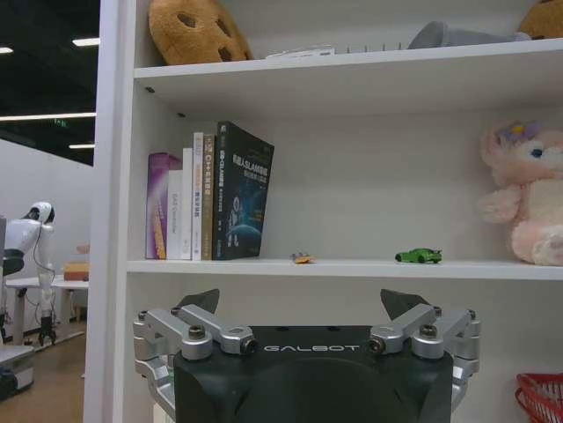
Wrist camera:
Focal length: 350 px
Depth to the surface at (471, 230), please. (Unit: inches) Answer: Depth: 29.0 inches.
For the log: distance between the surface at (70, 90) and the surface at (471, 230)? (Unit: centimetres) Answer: Estimated: 684.5 centimetres.
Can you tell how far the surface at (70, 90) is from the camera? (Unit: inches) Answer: Looks like 230.3 inches.
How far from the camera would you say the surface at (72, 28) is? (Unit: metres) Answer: I'd estimate 4.512 metres.
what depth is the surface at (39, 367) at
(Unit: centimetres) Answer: Roughly 291.1 centimetres.
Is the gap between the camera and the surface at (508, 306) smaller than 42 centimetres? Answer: Nope
